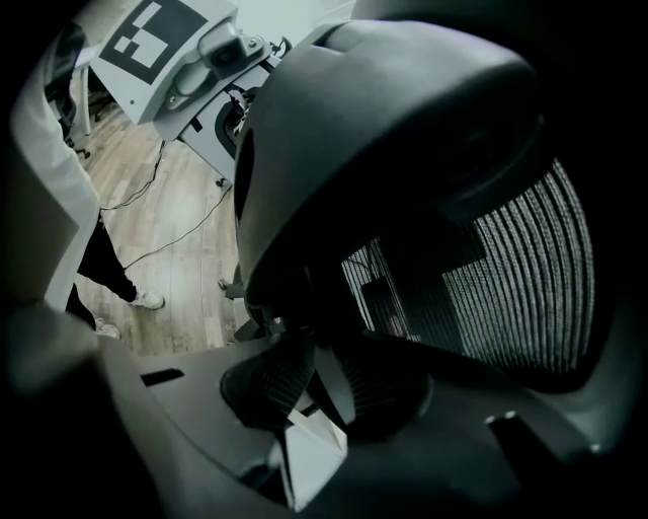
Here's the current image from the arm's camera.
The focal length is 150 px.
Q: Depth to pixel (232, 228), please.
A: 1042 mm
